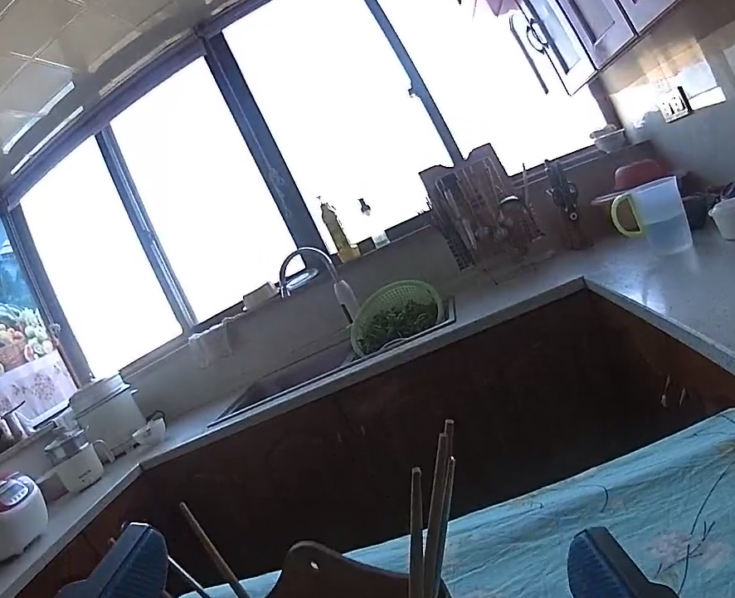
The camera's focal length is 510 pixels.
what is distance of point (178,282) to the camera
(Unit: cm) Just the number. 202
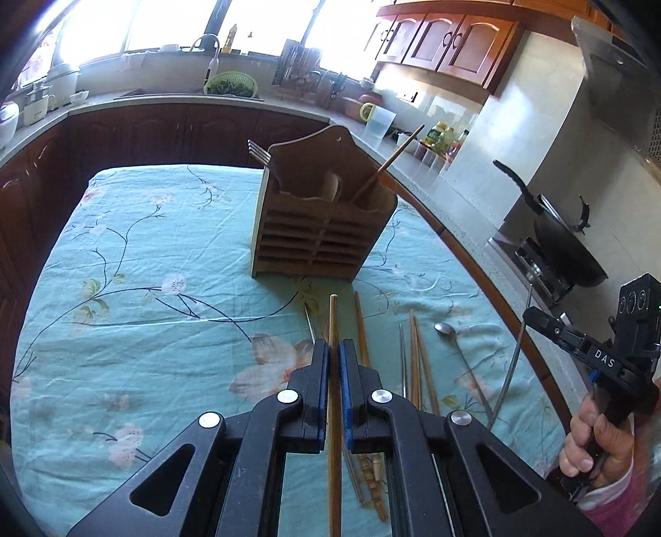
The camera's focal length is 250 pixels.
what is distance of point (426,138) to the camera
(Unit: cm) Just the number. 129
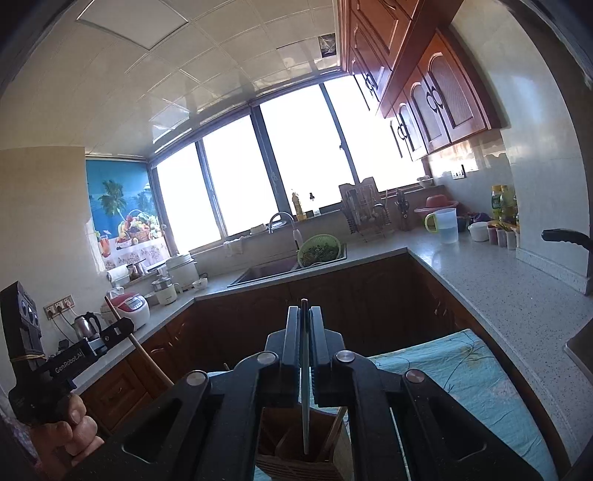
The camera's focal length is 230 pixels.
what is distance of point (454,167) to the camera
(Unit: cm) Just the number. 117
